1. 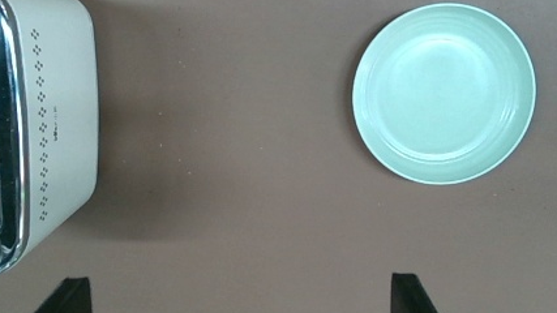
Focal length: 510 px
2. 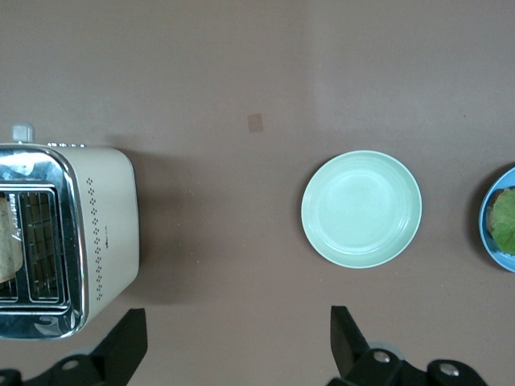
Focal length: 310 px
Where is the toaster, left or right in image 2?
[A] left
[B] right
[A] left
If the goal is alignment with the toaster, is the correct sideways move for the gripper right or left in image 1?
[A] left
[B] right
[A] left
